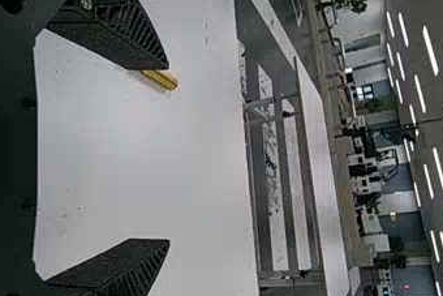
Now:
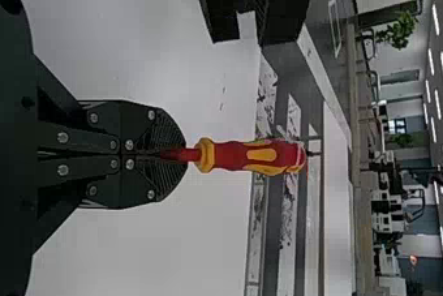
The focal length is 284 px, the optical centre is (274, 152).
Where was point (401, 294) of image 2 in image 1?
[385, 248]
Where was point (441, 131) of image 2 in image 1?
[406, 91]
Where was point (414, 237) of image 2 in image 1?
[392, 196]
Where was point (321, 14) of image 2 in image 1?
out of view
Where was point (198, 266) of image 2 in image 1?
[209, 183]
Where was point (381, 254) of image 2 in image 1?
[363, 215]
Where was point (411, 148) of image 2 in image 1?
[379, 112]
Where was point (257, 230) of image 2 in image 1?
hidden
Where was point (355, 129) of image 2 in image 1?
[325, 98]
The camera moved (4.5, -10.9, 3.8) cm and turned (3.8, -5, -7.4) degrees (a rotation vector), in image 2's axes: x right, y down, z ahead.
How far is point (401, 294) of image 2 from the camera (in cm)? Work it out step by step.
Same point in image 1: (385, 248)
Lens distortion: small
Corrected for the turn = (385, 248) rotated by (-3.8, 5, 7.4) degrees = (402, 290)
Shift in y = 290 - 294 = -4 px, too small to triangulate
Estimated depth ≈ 954.1 cm
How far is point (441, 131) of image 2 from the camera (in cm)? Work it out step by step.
Same point in image 1: (406, 91)
Lens distortion: small
Corrected for the turn = (406, 91) rotated by (-3.8, 5, 7.4) degrees = (442, 128)
Shift in y = 128 - 131 = -3 px, too small to triangulate
Estimated depth ≈ 1002.2 cm
